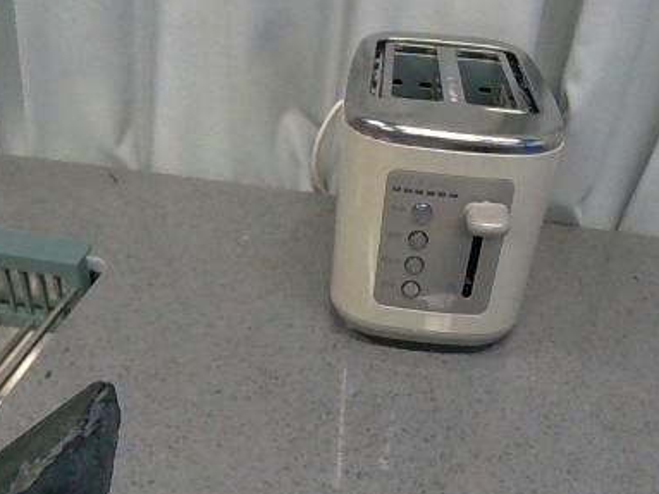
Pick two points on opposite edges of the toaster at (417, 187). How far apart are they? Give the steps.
Real size ≈ 14.0 cm
Opposite edges: (339, 181), (545, 197)
Size in the image = √((545 − 339)² + (197 − 181)²) = 207 px
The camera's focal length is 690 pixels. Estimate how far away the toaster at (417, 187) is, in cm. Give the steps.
Distance = focal length × real size / size in the image = 690 × 14.0 / 207 = 46.7 cm
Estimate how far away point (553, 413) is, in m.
0.493
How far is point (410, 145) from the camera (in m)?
0.439
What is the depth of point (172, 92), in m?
0.725
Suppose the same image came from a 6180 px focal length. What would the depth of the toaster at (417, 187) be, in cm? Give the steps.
Distance = focal length × real size / size in the image = 6180 × 14.0 / 207 = 418.0 cm
